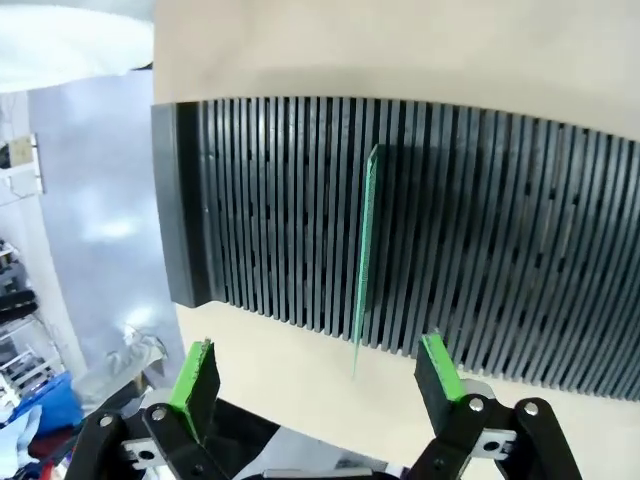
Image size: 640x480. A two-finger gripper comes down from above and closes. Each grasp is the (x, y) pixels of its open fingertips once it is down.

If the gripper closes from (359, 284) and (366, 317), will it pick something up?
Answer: No

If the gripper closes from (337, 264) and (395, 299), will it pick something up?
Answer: Yes

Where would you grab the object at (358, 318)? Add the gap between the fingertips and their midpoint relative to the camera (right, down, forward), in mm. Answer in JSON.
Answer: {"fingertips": [[345, 296], [380, 306]], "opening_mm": 26, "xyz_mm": [31, 40, 253]}

